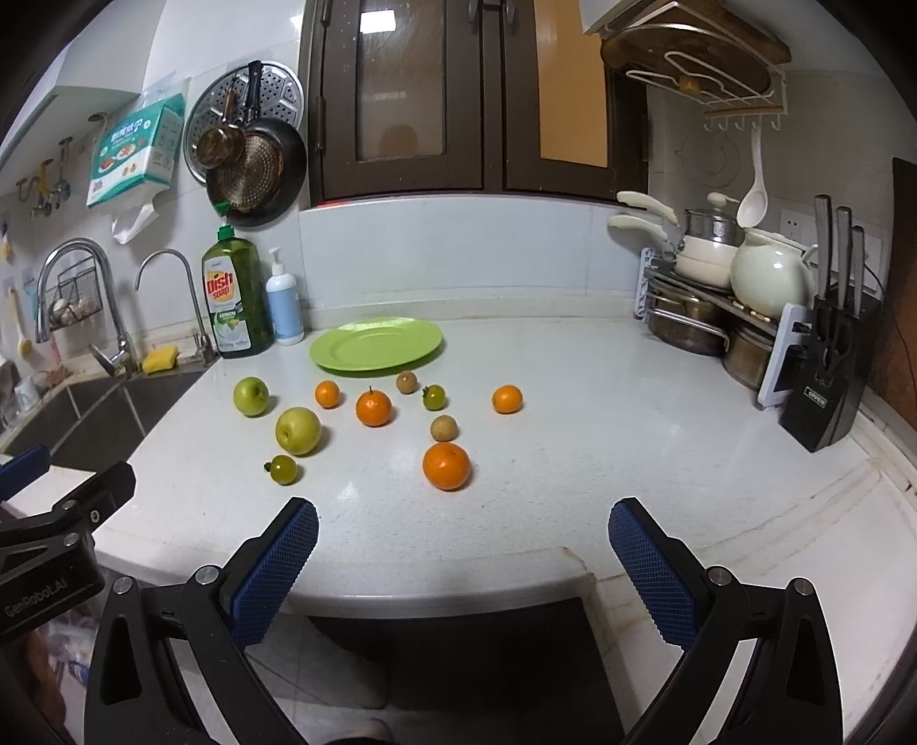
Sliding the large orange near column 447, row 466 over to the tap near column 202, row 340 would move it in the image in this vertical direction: up.
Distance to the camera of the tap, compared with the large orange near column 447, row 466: farther.
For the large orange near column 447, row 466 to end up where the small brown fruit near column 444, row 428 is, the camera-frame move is 6 millimeters to the left, 26 millimeters up and 65 millimeters forward.
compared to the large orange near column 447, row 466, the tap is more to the left in this shot.
